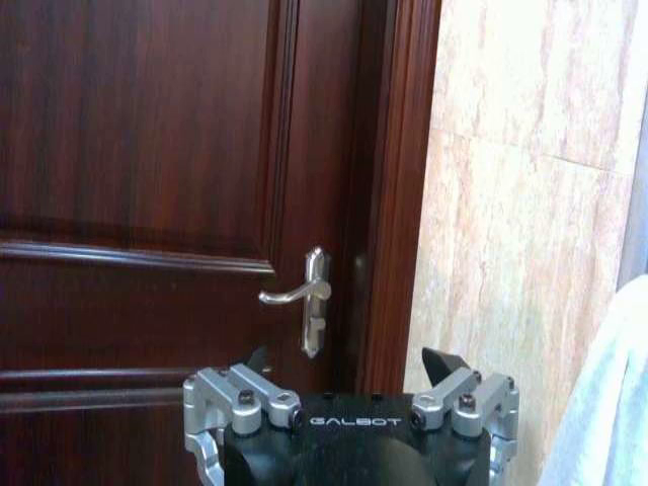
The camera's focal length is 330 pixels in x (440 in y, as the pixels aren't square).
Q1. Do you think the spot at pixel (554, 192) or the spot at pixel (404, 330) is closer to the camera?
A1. spot at pixel (404, 330)

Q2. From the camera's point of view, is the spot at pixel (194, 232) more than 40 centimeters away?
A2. Yes

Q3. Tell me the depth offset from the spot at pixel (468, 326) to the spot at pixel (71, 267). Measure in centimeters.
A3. -10.1

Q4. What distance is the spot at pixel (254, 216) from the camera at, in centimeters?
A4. 54.1

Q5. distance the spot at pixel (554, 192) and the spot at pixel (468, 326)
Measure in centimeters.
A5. 25.0

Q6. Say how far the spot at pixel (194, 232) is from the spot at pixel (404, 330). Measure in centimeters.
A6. 34.4

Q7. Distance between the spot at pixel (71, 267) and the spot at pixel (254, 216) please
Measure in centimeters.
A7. 26.2

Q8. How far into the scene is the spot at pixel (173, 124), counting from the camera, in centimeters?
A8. 49.3

